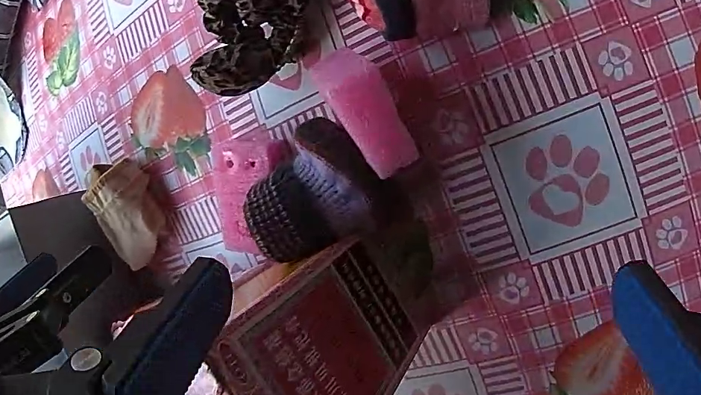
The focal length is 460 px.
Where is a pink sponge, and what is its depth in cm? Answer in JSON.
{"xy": [350, 82], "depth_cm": 17.5}
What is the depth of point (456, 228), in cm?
25.0
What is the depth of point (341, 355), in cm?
17.8
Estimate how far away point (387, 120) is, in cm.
18.3
